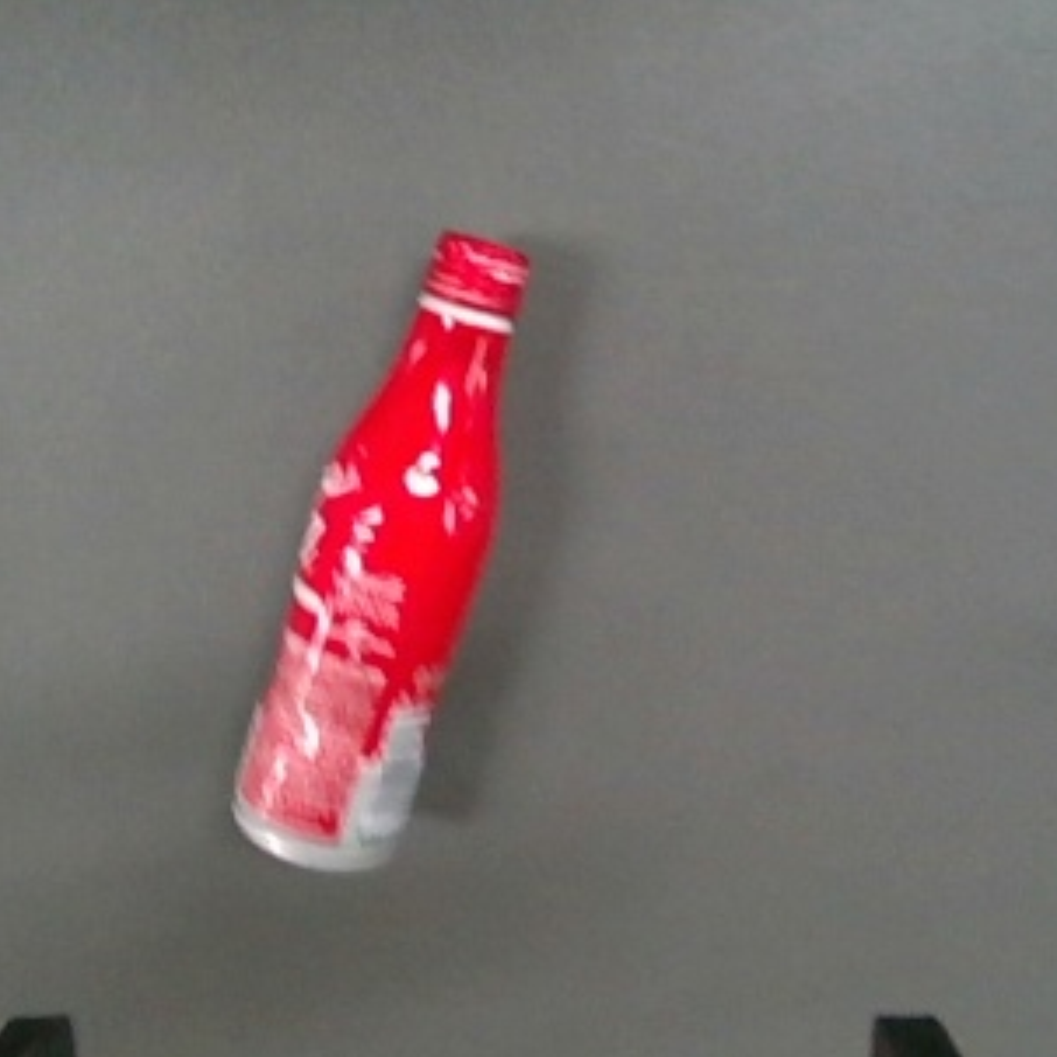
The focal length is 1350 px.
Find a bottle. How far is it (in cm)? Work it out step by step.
Position in the image: (407, 488)
Opposite edges: (304, 865), (481, 239)
Span in pixels = √((481 - 304)² + (865 - 239)²) = 651 px
Physical span ≈ 18.8 cm
Distance = focal length · physical span / span in pixels = 1350 · 18.8 / 651 = 39.0 cm
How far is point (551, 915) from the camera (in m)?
0.450
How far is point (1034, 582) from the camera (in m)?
0.421
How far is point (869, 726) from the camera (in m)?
0.432
